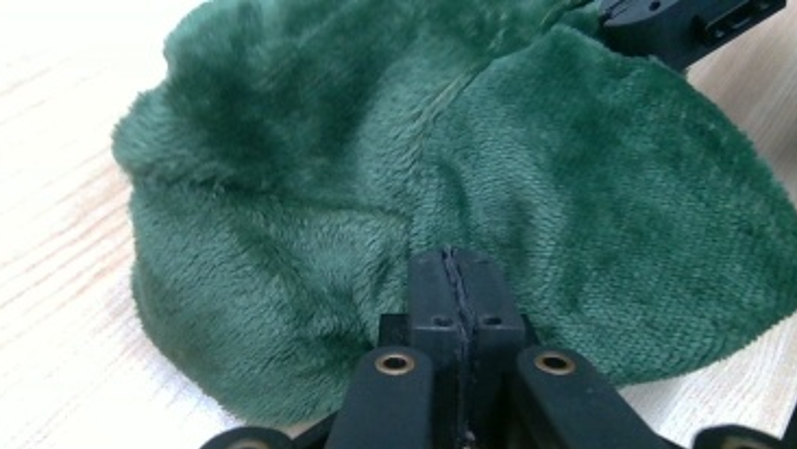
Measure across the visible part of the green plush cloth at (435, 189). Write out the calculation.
Physical size ≈ 14.1 cm
Endpoints: (135, 224), (754, 153)
Size in pixels = √((754 - 135)² + (224 - 153)²) = 623 px
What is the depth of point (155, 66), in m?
0.171
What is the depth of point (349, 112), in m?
0.122
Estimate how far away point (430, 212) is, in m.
0.102
